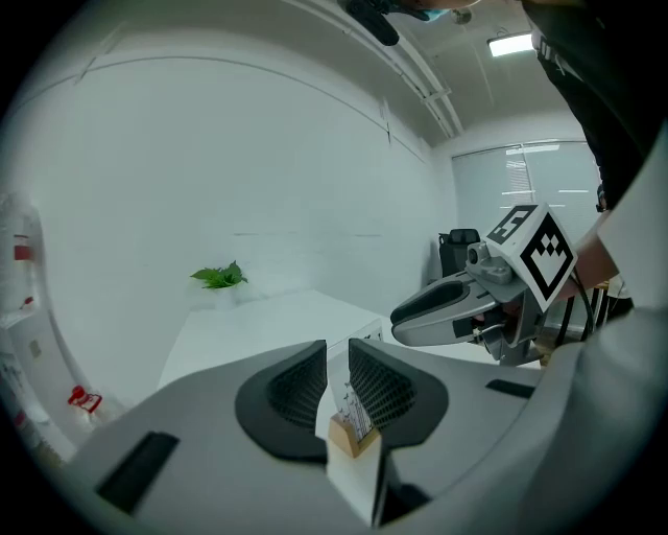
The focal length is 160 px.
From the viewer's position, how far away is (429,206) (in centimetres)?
179.8

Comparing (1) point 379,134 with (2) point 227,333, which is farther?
(1) point 379,134

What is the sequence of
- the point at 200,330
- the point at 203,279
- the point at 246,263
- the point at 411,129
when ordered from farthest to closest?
1. the point at 411,129
2. the point at 246,263
3. the point at 203,279
4. the point at 200,330

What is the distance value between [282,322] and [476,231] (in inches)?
73.92

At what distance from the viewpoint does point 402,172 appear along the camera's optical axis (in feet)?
4.495

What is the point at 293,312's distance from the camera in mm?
556

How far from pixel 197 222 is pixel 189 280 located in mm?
238

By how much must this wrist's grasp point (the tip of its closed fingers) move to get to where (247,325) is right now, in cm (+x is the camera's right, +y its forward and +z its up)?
(-28.6, 33.7, -13.2)

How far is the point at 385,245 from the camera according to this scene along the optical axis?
1.244 m

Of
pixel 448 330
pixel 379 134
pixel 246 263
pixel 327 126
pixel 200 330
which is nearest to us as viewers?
pixel 448 330

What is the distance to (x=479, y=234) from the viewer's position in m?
1.661

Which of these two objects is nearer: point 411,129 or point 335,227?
point 335,227

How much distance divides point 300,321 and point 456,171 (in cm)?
273.8

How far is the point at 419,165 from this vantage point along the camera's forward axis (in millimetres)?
1611

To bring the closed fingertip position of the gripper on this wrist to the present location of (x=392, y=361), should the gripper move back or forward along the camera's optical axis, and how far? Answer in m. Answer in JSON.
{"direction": "back", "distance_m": 0.038}

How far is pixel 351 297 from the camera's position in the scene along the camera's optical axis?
1048 mm

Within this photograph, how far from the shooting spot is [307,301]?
2.212 feet

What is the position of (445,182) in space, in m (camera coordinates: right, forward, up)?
(1.607, 1.879, 1.244)

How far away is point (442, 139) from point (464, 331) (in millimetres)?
3039

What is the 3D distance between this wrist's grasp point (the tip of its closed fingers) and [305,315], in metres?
0.460

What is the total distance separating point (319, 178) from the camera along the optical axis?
0.836 meters

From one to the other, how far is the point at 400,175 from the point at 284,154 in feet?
3.752

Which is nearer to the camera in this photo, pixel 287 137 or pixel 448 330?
pixel 448 330

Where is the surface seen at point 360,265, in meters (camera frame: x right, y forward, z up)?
(0.174, 1.080, 0.008)

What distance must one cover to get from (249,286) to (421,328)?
71.0 centimetres

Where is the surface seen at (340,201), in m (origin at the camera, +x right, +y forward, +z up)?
(0.033, 0.940, 0.411)

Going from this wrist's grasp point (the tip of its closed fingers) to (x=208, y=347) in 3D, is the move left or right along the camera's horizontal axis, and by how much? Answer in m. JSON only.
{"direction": "left", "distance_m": 0.329}
